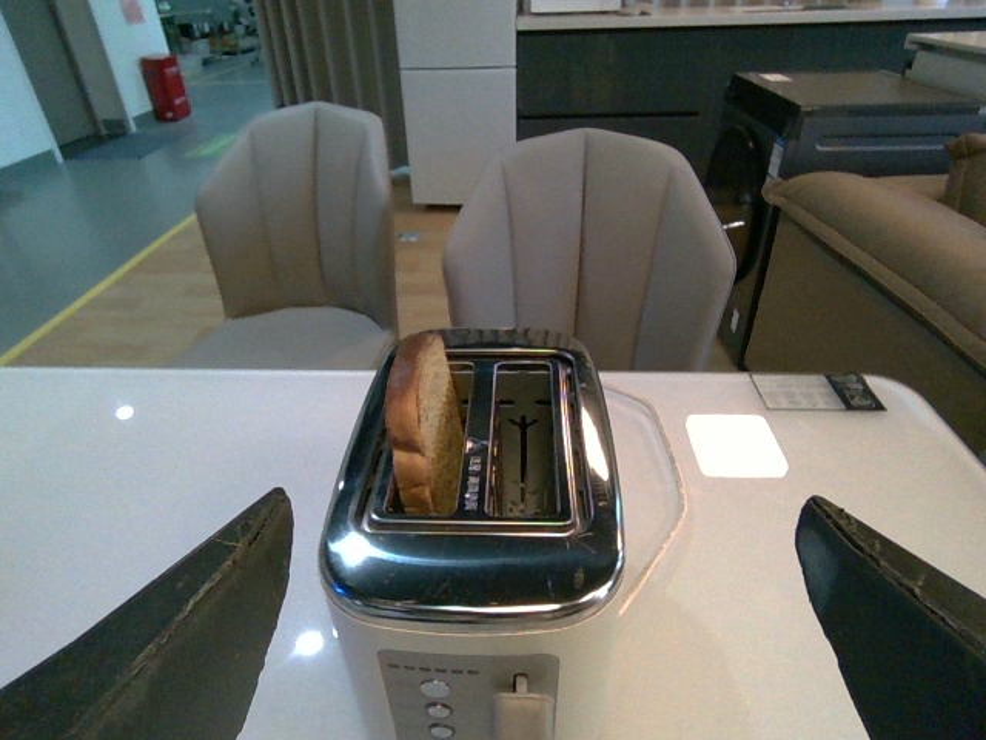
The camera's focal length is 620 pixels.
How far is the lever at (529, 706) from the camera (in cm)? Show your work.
True size ≈ 3.1 cm
Edges: (492, 706), (553, 706)
Apparent size = 553 - 492 = 61 px
Depth = focal length · true size / apparent size = 620 · 3.1 / 61 = 31.5 cm
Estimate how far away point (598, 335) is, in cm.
118.6
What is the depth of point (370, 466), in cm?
34.2
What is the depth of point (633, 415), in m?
0.68
